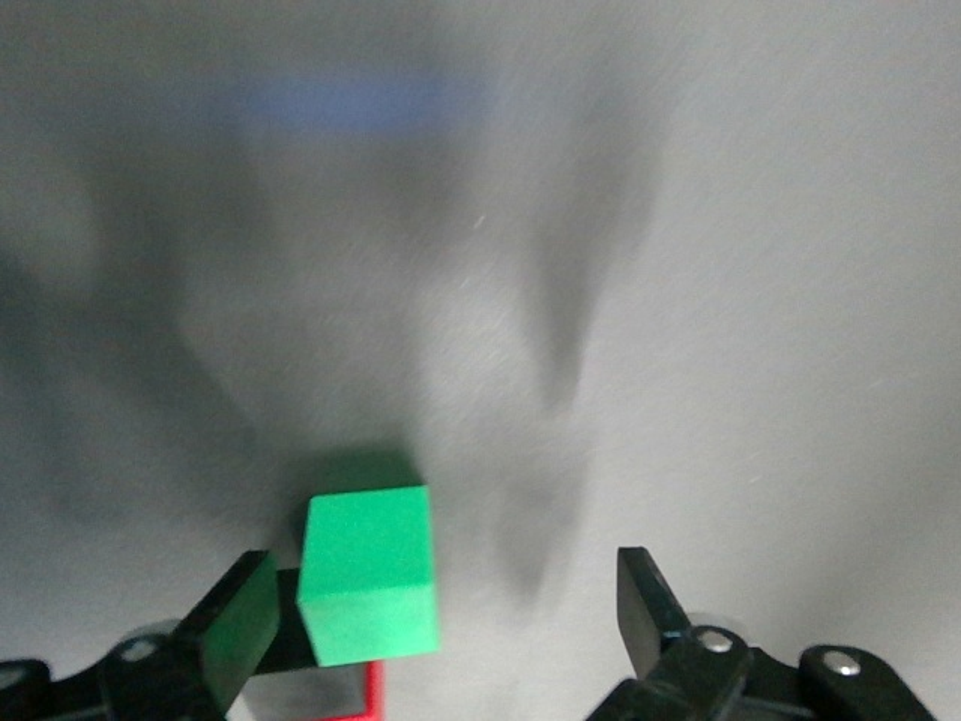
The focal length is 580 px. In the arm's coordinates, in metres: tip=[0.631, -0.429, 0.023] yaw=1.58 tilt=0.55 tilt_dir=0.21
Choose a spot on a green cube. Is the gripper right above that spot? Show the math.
Green cube: at (370, 576)
Going straight down, the gripper lands at: (442, 518)
Offset right in the picture ≈ -0.019 m
Offset up in the picture ≈ 0.021 m, ignoring height (the point only appears below the landing spot because of the viewpoint)
Picture right, in the arm's axes = (cos(yaw), sin(yaw)) = (cos(1.58), sin(1.58)) = (-0.009, 1.000)
Picture up, in the arm's axes = (-sin(yaw), cos(yaw)) = (-1.000, -0.009)
Move = offset right × picture right + offset up × picture up = -0.019 × (-0.009, 1.000) + 0.021 × (-1.000, -0.009) = (-0.021, -0.019) m
Goal = tip + move = (0.631, -0.429) + (-0.021, -0.019) = (0.610, -0.448) m
Length of the move = √((-0.021)² + (-0.019)²) = 0.028 m
Lined up (within 0.02 m)? 0.028 ≥ 0.02, so no
